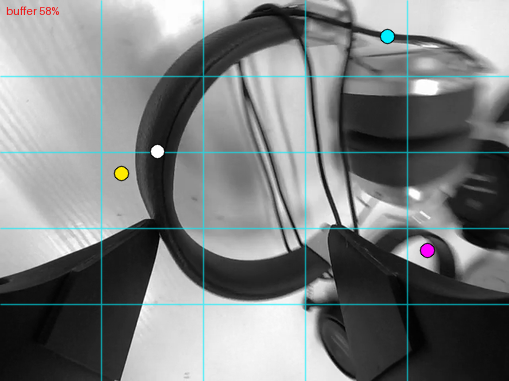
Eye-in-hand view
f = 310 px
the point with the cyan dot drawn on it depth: 8.4 inches.
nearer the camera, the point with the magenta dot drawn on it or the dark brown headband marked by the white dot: The dark brown headband marked by the white dot.
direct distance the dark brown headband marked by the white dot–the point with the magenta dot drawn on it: 13.0 inches.
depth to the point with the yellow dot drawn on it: 7.6 inches.
